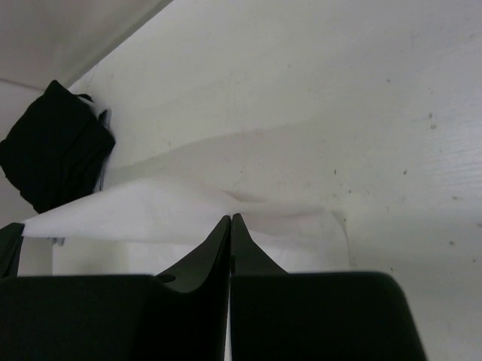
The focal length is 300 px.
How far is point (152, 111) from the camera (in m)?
0.42
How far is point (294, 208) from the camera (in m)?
0.27
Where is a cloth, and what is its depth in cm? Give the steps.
Position in the image: (54, 152)
Opposite edges: (19, 119), (94, 187)
Size in the image = √((94 − 19)² + (187 − 119)²) = 101 px
Real size ≈ 17.3 cm
Depth = focal length × real size ÷ size in the image = 300 × 17.3 ÷ 101 = 51.4 cm
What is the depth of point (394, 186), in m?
0.22
